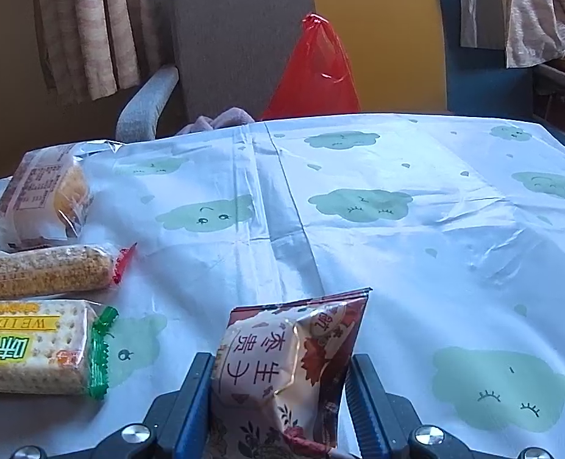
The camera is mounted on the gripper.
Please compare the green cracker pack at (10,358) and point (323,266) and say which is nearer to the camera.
The green cracker pack at (10,358).
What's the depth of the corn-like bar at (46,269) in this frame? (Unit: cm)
~17.8 cm.
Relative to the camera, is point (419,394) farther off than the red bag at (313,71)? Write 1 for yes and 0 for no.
0
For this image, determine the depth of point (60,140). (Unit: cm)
~120.3 cm.
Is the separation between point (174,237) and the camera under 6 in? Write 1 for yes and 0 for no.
0
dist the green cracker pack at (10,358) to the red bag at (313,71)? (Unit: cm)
~58.3 cm.
